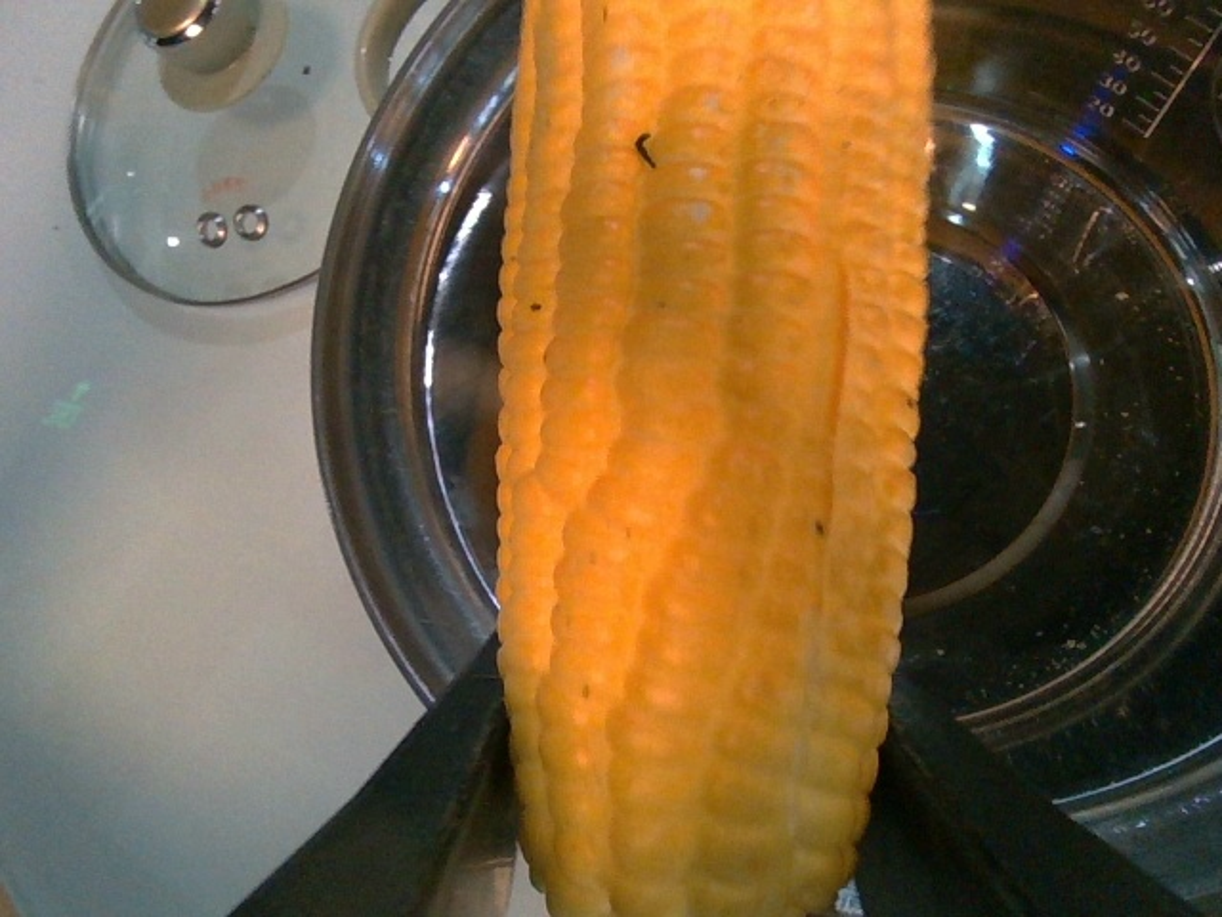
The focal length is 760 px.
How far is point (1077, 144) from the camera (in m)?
0.221
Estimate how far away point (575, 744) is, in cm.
7.0
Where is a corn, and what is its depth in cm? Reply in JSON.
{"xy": [715, 268], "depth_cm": 7.2}
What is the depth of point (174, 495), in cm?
33.9
